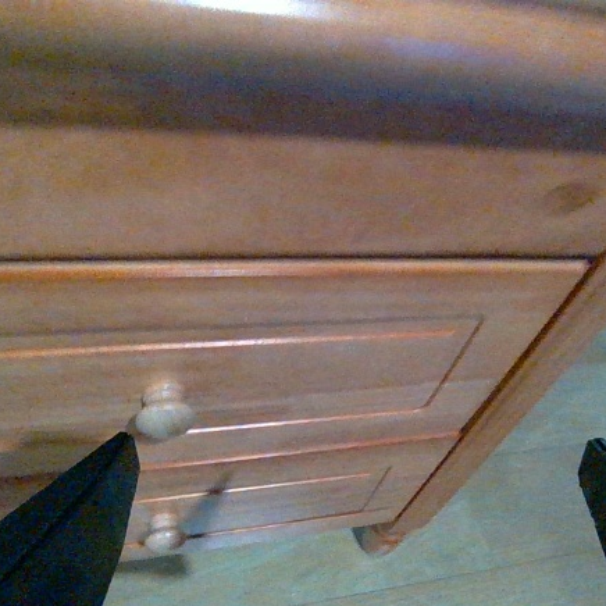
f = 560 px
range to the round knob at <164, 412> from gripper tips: 13.0 cm
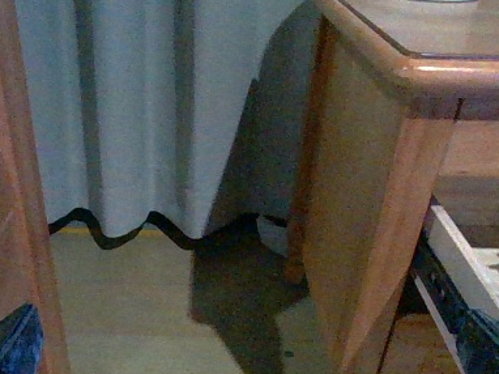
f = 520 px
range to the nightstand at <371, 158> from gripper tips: 37.2 cm
